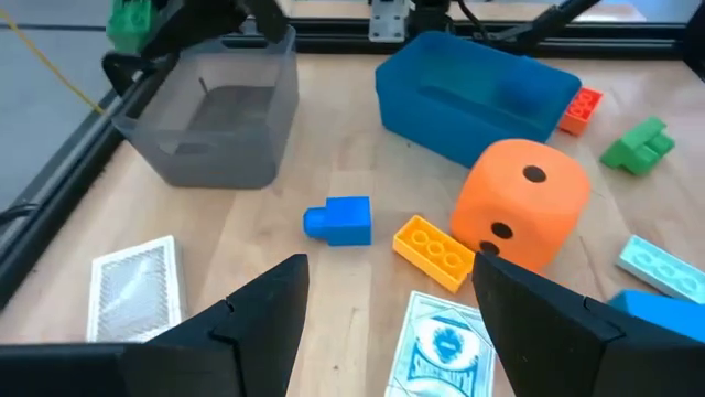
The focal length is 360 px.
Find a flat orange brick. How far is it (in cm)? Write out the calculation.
Location: (434, 253)
Edge pixels: (421, 269), (447, 234)
Apparent size = √((447 − 421)² + (269 − 234)²) = 44 px
True size ≈ 3.7 cm
Depth = focal length × true size / apparent size = 360 × 3.7 / 44 = 30.3 cm
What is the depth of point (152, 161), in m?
0.336
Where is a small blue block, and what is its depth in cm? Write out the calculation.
Location: (340, 221)
Edge pixels: (303, 221), (371, 221)
Apparent size = 371 − 303 = 68 px
True size ≈ 5.9 cm
Depth = focal length × true size / apparent size = 360 × 5.9 / 68 = 31.2 cm
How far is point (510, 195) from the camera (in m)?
0.251
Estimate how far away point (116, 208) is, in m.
0.354
